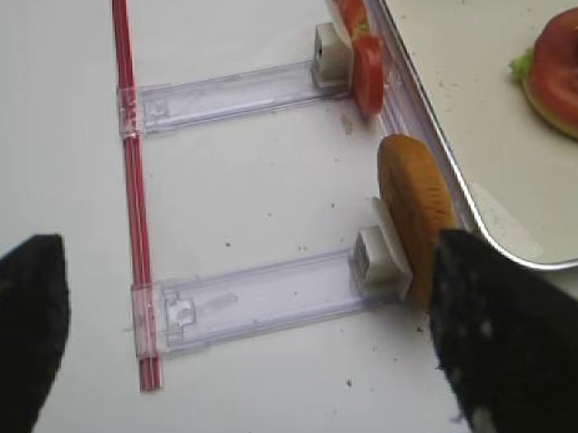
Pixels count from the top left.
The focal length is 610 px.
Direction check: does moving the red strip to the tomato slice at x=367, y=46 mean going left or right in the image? right
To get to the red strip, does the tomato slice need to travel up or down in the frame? down
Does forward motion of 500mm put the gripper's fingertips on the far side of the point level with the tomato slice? yes
